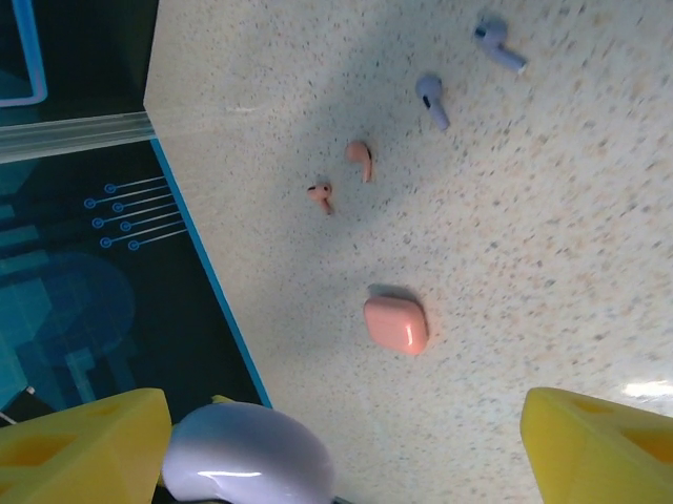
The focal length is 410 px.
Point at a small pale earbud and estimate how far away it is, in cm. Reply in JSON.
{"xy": [359, 152], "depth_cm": 30.6}
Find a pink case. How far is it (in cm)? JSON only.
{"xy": [395, 320], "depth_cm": 31.7}
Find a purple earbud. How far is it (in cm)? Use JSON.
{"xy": [491, 28], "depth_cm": 20.0}
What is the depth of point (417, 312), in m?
0.311
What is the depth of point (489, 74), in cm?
21.9
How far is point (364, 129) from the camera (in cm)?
30.8
